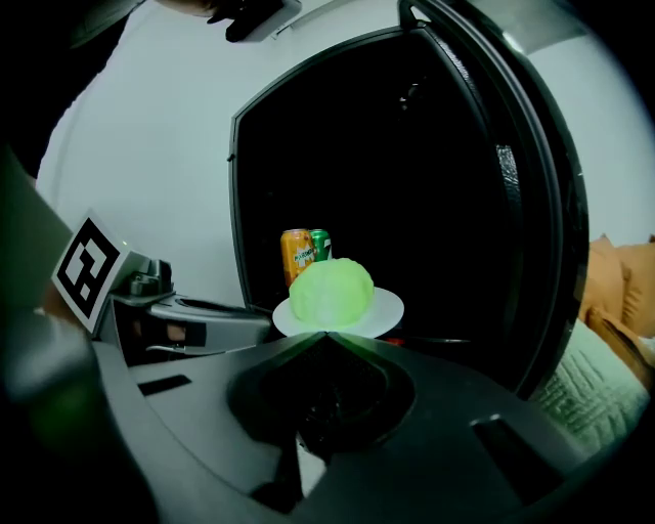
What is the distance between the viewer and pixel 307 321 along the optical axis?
0.16 metres

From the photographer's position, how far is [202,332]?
10.8 cm

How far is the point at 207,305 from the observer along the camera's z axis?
143 mm

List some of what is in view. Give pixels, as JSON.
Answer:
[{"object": "green can", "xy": [319, 244]}, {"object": "plate", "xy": [388, 307]}]

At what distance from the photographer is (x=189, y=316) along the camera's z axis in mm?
103

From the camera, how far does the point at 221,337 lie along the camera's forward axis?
121mm

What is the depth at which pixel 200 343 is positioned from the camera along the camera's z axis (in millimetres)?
104
